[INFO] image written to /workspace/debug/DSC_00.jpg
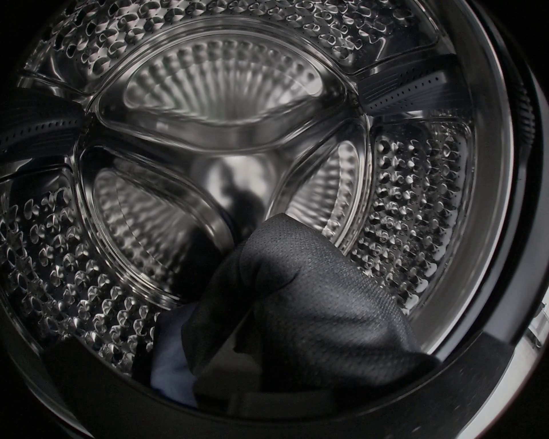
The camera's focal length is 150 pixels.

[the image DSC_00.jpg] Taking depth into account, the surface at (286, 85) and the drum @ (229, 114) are 3.7 in apart.
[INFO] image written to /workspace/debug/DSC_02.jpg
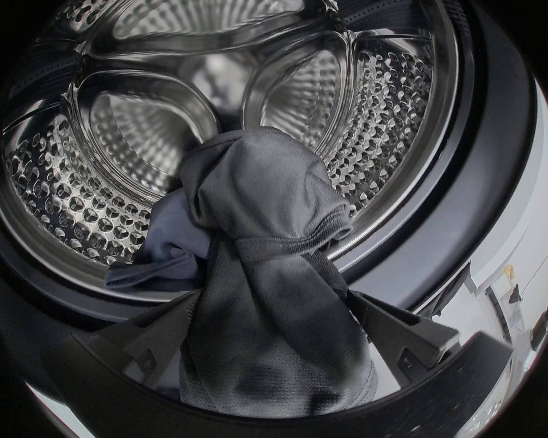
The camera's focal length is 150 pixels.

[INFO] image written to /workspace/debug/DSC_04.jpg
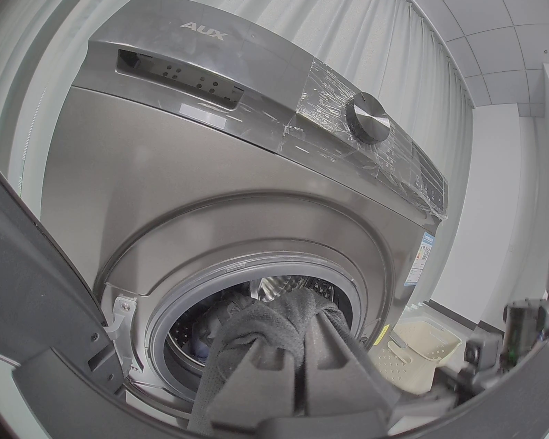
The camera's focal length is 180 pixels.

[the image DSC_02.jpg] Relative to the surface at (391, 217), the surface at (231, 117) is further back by 3.0 in.
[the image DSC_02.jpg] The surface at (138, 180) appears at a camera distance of 8.4 in.
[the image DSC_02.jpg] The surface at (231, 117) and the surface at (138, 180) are 8.2 in apart.
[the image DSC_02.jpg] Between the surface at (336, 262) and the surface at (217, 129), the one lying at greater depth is the surface at (217, 129).
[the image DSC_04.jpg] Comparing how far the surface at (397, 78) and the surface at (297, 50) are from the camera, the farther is the surface at (397, 78).
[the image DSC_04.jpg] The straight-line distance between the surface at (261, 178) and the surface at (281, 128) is 1.9 in.
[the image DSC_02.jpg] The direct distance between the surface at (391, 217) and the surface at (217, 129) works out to 9.4 in.
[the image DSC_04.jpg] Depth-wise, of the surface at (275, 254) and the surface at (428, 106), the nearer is the surface at (275, 254).
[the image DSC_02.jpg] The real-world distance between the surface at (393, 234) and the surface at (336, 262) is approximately 2.2 in.
